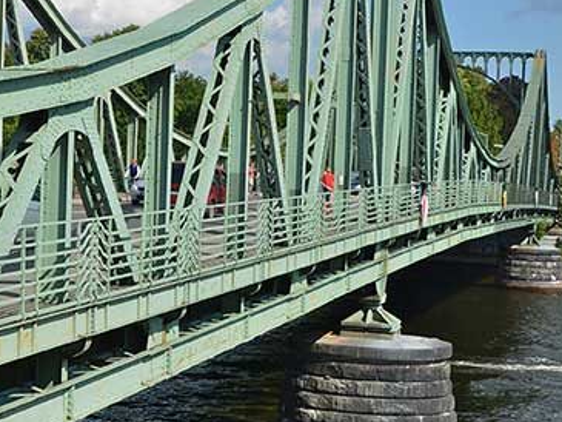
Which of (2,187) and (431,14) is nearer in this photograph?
(2,187)

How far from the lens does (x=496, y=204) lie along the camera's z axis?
47.7 metres

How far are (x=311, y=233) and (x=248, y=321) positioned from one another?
356 centimetres

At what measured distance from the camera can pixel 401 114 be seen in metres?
32.3

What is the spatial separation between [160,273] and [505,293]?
154ft

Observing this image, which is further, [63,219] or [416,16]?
[416,16]

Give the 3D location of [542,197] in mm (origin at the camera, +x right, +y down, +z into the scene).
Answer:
(14021, -687, 74619)

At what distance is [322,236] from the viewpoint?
898 inches

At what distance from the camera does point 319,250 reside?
71.7 feet

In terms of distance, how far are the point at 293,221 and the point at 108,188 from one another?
308 inches

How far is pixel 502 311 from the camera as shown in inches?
2124

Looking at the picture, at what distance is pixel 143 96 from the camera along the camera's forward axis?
66.2 metres

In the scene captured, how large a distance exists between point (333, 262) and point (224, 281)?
777 centimetres

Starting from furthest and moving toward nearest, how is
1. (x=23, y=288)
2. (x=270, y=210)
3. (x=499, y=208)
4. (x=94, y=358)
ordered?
(x=499, y=208), (x=270, y=210), (x=94, y=358), (x=23, y=288)

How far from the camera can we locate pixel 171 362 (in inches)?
630

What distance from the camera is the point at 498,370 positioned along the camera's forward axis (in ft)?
126

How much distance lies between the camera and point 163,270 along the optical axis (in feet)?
51.2

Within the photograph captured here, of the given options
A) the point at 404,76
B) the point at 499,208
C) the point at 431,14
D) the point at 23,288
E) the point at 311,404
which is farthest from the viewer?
the point at 499,208

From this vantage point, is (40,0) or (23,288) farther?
(40,0)

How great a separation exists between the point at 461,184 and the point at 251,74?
22622 millimetres

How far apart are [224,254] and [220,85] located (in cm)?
235

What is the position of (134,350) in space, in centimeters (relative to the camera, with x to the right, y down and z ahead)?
(-171, 163, 1574)

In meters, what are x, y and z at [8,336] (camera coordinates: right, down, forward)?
(-2.40, 1.11, 11.78)
